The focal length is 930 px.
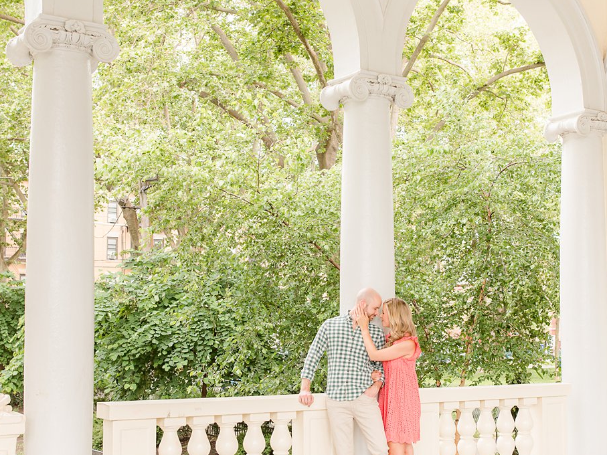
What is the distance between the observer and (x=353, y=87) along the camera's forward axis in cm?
713

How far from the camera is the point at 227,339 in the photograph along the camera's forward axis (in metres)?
11.1

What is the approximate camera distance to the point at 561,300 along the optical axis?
839 cm

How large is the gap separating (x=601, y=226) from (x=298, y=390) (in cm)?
412

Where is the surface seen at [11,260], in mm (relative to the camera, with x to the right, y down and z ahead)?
(-5467, 618, 17574)

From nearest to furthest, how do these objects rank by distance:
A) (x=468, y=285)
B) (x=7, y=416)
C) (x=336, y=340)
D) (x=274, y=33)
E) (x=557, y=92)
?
(x=7, y=416)
(x=336, y=340)
(x=557, y=92)
(x=468, y=285)
(x=274, y=33)

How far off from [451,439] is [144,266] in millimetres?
7287

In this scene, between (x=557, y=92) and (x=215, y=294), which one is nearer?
(x=557, y=92)

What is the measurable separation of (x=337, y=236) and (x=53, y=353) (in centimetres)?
487

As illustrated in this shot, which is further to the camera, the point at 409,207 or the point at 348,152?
the point at 409,207

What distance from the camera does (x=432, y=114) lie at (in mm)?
14430

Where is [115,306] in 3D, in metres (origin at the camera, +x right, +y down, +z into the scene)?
(-2.75, 1.16, 13.69)

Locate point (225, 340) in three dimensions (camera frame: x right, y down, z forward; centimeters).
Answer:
(-99, 143, 1191)

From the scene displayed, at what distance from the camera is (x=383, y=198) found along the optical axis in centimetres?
722

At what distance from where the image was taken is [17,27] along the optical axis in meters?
15.2

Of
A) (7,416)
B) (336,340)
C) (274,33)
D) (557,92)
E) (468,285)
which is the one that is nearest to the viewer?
(7,416)

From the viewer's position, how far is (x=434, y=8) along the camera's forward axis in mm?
14543

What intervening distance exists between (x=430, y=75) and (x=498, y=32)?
1273 mm

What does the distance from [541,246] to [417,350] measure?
12.2ft

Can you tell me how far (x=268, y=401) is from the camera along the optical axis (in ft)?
21.5

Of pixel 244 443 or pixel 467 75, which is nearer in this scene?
pixel 244 443

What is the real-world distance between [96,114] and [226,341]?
192 inches

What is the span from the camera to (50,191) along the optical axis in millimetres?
5807
